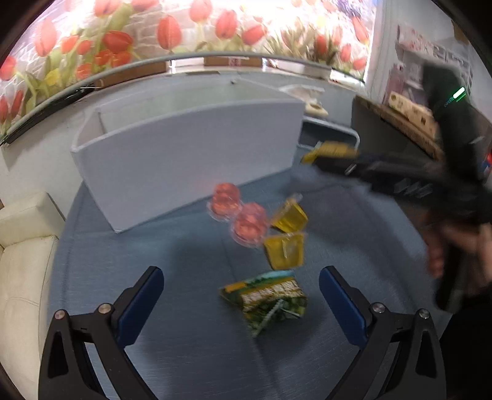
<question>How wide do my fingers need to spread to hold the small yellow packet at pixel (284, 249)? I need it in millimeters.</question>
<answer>I'd put it at 36 millimeters.</answer>
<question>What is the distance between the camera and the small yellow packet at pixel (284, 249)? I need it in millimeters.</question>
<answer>Depth: 175 millimeters.</answer>
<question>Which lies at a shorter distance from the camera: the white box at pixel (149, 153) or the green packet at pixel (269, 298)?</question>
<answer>The green packet is closer.</answer>
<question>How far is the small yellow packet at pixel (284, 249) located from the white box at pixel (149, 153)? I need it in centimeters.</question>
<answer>Roughly 15.9 centimeters.</answer>
